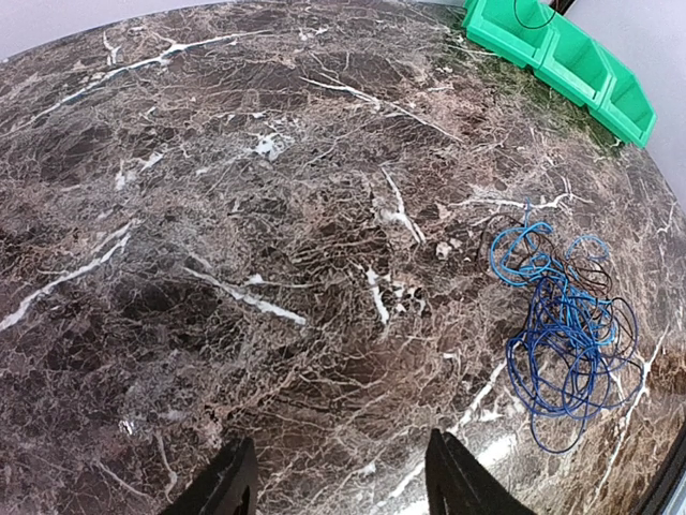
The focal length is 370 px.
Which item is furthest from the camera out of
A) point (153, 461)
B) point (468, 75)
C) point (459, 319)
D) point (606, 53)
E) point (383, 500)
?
point (606, 53)

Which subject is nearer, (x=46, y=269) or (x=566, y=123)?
(x=46, y=269)

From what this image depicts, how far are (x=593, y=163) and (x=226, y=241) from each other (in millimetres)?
475

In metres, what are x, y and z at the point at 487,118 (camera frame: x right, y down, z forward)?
(0.172, -0.158, 0.369)

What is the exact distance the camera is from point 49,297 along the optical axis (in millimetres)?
190

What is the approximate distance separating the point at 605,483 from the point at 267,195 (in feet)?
1.268

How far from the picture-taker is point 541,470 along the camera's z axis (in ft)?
0.728

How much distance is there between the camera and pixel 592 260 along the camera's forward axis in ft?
1.070

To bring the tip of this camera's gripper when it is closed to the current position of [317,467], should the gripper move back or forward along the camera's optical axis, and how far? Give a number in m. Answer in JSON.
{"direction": "forward", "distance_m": 0.102}

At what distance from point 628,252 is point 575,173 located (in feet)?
0.398

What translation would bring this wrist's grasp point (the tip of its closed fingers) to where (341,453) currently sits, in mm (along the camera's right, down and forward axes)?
(2, 63, 108)

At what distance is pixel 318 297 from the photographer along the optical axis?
0.781 ft

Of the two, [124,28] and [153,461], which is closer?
[153,461]

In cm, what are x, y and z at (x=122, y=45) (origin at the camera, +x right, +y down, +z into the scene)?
(-21.6, -21.8, 28.9)

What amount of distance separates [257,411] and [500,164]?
316mm

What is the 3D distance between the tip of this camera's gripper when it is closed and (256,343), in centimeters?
13.3

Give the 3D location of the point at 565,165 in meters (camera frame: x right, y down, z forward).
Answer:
(0.283, -0.114, 0.380)

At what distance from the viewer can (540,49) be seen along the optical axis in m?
0.410

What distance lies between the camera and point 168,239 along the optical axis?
228 millimetres

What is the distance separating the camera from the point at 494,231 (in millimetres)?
300

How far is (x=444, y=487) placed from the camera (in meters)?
0.066

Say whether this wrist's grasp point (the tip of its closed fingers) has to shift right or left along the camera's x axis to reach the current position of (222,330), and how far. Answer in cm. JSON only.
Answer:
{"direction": "left", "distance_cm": 7.0}

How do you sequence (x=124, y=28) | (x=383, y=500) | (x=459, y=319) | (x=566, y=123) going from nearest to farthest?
1. (x=383, y=500)
2. (x=459, y=319)
3. (x=124, y=28)
4. (x=566, y=123)

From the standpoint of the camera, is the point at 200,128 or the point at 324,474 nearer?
the point at 324,474

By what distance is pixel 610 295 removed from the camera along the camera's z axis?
0.314 m

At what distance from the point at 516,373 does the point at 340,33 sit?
389 millimetres

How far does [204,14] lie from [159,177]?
23.5 cm
